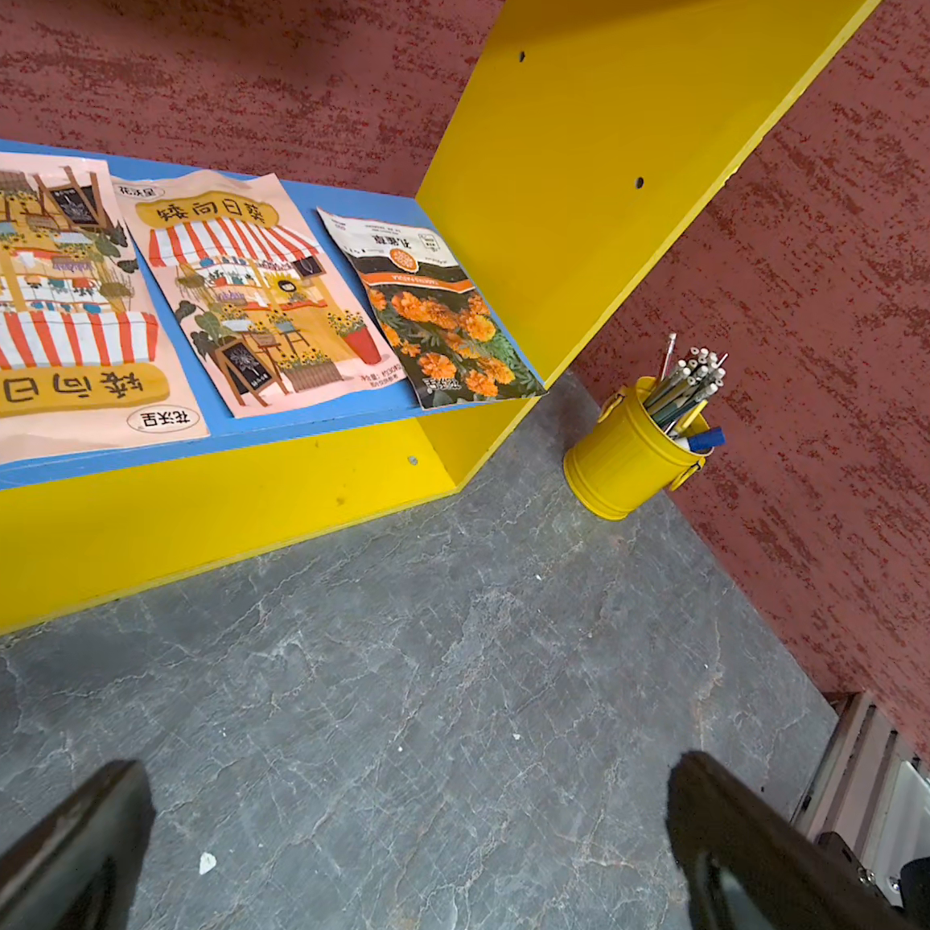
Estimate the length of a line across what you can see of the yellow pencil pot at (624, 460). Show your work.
Actual size ~ 10.8 cm
Edges: (571, 487), (660, 430)
Size in the image = sqrt((660 - 571)**2 + (487 - 430)**2) = 106 px
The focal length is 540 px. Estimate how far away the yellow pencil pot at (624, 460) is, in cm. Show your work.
Distance from the camera = focal length * actual size / size in the image = 540 * 10.8 / 106 = 55.0 cm
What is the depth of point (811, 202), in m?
0.555
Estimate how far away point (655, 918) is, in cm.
36.9
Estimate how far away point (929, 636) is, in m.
0.563
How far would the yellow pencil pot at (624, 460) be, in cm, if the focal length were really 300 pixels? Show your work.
Distance from the camera = focal length * actual size / size in the image = 300 * 10.8 / 106 = 30.6 cm
